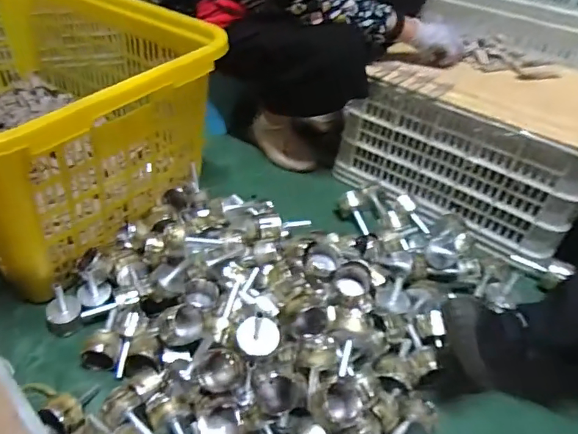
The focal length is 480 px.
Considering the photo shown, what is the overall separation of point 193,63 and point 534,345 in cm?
72.7

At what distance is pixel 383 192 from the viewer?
1.21m

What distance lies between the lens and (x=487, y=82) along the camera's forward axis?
3.664 feet

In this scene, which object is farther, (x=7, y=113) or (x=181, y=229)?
(x=7, y=113)

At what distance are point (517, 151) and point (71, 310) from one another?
0.91 m

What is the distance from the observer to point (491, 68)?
1168mm

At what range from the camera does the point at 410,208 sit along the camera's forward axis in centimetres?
116.9

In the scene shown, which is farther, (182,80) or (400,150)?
(400,150)

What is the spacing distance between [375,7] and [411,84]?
0.590ft

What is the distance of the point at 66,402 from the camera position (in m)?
0.68

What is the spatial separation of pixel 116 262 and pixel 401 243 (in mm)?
618

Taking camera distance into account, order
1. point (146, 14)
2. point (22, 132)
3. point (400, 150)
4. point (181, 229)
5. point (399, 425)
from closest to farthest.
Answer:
point (22, 132), point (399, 425), point (181, 229), point (146, 14), point (400, 150)

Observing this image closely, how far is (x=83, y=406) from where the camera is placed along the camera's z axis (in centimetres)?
71.7

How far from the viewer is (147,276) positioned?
876mm

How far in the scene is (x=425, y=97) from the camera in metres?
1.04

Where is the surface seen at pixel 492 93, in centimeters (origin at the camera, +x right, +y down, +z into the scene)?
(41.7, -25.8, 108.2)

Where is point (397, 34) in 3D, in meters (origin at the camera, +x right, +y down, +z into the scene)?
(0.229, -0.397, 1.092)

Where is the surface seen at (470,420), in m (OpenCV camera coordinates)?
(0.284, 0.326, 0.831)

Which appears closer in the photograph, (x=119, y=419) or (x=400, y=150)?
(x=119, y=419)

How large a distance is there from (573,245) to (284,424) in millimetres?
956

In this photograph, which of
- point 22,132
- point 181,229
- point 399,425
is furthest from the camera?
point 181,229

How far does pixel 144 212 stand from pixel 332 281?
41.4cm

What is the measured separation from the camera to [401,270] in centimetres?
100.7
